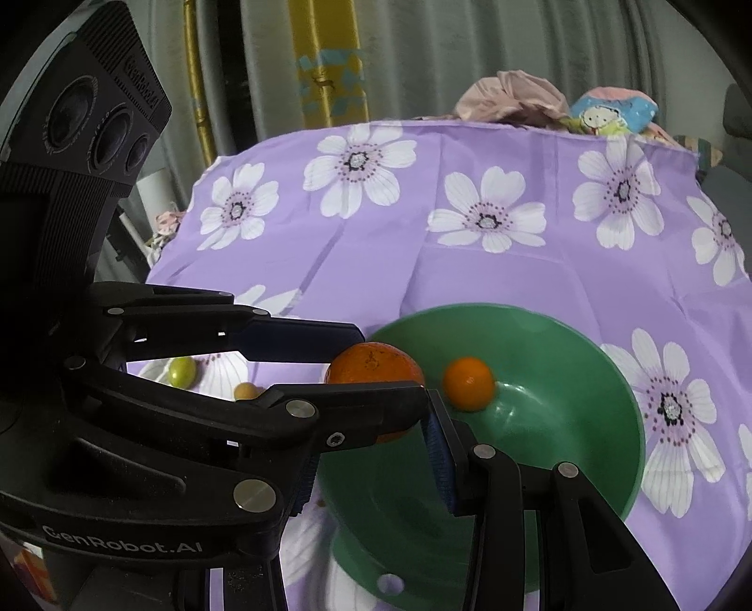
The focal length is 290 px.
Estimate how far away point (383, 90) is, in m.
0.781
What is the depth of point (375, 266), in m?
0.428
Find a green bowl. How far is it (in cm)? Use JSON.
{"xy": [588, 423], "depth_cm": 16.6}
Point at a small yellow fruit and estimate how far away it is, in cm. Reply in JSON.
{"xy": [246, 391], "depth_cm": 25.3}
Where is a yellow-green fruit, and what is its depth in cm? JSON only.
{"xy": [183, 371], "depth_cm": 27.8}
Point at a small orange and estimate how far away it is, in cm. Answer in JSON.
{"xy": [469, 384], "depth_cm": 21.4}
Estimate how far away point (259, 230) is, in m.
0.610
